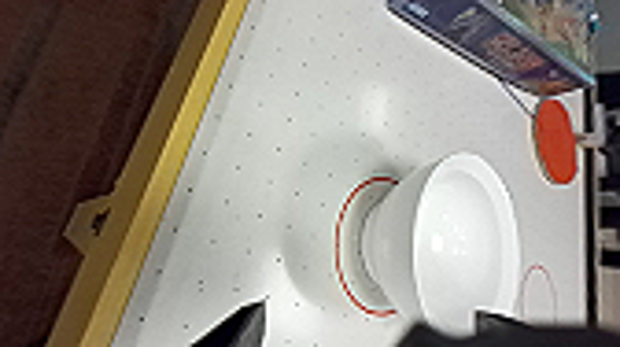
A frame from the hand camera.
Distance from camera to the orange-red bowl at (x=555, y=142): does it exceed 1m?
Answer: Nope
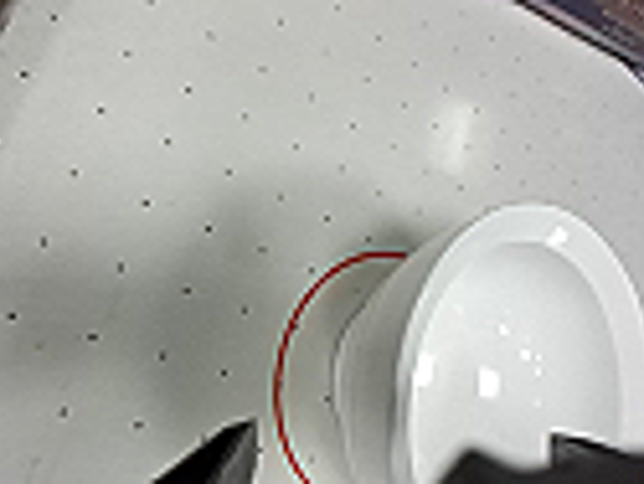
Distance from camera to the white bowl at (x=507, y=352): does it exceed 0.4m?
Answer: Nope
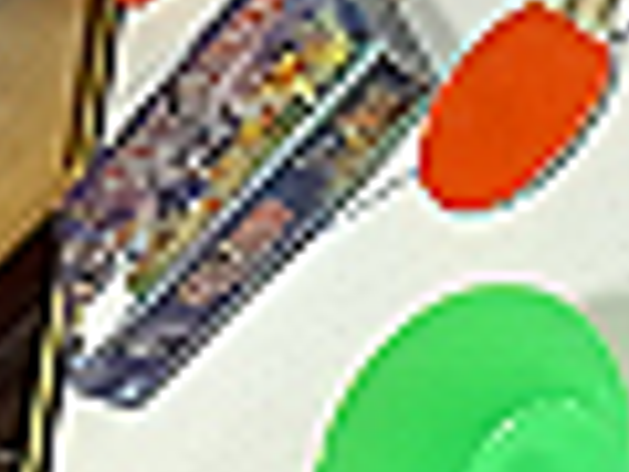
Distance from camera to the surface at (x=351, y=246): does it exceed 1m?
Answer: Nope
